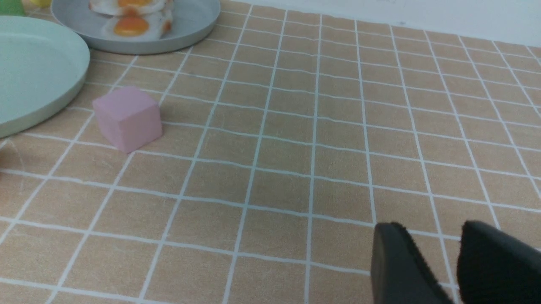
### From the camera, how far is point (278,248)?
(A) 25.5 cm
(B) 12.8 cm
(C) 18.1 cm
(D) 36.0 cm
A

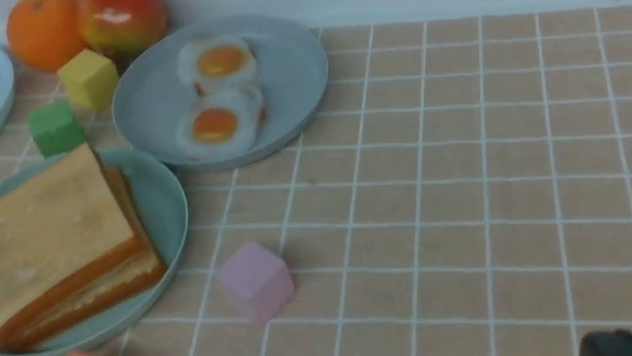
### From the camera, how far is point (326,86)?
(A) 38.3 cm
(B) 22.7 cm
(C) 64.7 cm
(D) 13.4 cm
C

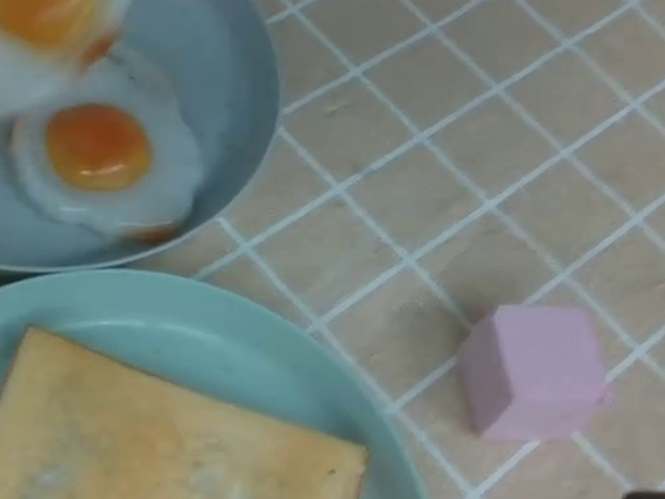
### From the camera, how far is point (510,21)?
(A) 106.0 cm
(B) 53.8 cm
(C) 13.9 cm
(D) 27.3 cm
B

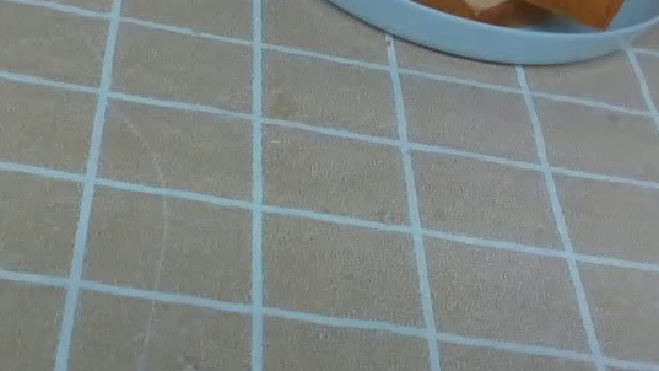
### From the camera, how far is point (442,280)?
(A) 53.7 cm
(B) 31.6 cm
B

